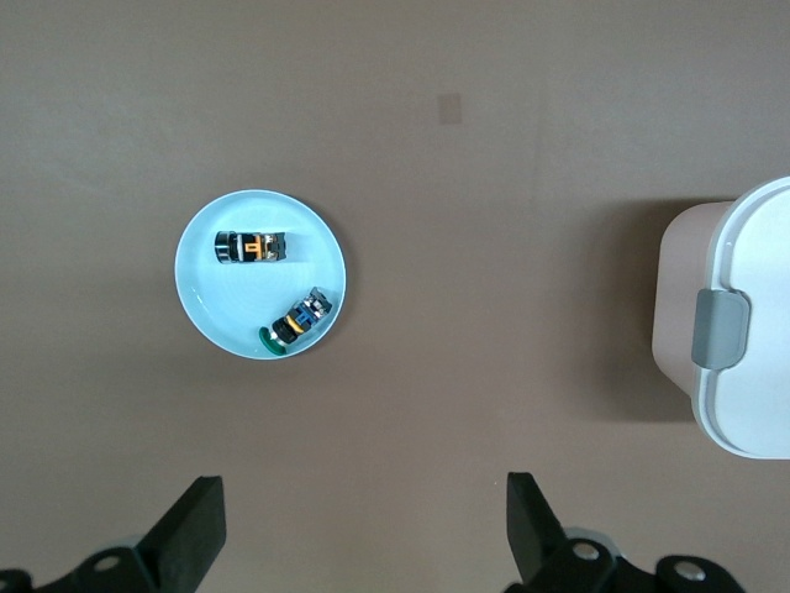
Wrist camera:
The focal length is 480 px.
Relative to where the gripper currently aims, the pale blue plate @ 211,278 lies 199 mm to the left and 56 mm up.
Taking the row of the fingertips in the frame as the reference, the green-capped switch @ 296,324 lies above it.
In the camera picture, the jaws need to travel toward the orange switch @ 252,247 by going up.
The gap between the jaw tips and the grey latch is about 346 mm.
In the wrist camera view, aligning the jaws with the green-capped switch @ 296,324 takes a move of 98 mm to the left and 9 mm up.
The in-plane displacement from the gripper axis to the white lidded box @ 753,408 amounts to 302 mm to the right and 45 mm down.
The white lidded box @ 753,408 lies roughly 379 mm from the fingertips.
